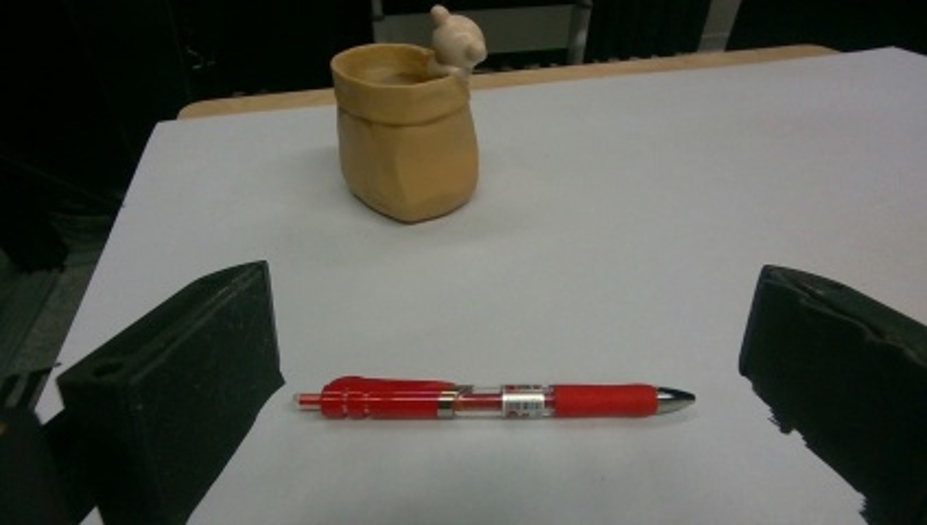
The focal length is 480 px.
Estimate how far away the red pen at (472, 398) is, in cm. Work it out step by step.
Physical size ≈ 15.1 cm
Edges: (296, 398), (694, 398)
Size in the image = 694 − 296 = 398 px
Distance from the camera = focal length × physical size ÷ size in the image = 480 × 15.1 ÷ 398 = 18.2 cm
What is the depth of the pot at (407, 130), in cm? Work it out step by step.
Physical size ≈ 7.3 cm
Edges: (338, 123), (471, 110)
Size in the image = √((471 − 338)² + (123 − 110)²) = 134 px
Distance from the camera = focal length × physical size ÷ size in the image = 480 × 7.3 ÷ 134 = 26.1 cm
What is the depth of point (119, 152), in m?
1.236
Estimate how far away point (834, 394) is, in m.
0.069
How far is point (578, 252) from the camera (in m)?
0.259
